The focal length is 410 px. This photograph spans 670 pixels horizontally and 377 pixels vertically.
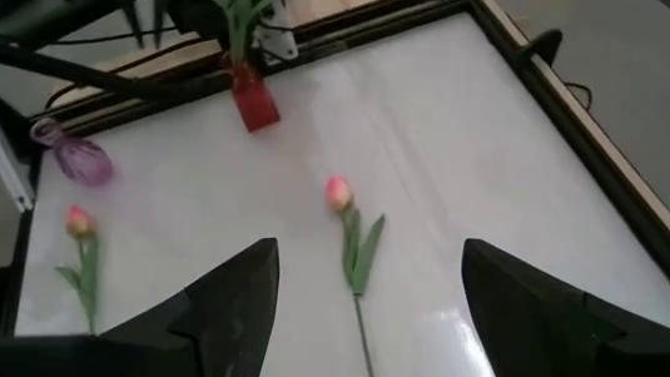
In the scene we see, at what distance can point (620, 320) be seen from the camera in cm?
6.4

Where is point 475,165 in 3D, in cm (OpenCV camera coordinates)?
(17.6, -2.8, 50.5)

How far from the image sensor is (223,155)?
0.584m

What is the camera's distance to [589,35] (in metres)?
1.743

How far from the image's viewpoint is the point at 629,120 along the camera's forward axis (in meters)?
1.494

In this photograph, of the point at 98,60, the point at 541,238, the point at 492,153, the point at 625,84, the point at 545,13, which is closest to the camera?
the point at 541,238

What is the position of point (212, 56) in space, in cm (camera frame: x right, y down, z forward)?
(-20.5, -22.0, 67.5)

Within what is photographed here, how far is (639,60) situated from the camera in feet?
5.348

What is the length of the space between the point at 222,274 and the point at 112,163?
0.622 metres

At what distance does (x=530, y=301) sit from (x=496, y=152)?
0.471 m

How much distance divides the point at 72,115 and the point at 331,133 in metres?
0.444

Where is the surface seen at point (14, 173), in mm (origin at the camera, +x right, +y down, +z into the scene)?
(-467, -22, 582)

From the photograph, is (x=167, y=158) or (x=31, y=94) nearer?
(x=167, y=158)

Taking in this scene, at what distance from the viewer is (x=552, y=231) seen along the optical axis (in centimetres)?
44.5

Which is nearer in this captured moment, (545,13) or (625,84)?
(625,84)

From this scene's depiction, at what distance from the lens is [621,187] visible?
1.470ft

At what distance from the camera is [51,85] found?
0.723 meters

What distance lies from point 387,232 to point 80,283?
0.391m

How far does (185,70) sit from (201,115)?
95 mm

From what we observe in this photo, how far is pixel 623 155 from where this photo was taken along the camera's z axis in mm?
468

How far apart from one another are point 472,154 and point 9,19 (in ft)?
2.810

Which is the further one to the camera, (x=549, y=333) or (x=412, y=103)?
(x=412, y=103)

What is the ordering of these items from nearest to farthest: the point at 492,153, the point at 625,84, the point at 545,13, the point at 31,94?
the point at 492,153, the point at 31,94, the point at 625,84, the point at 545,13
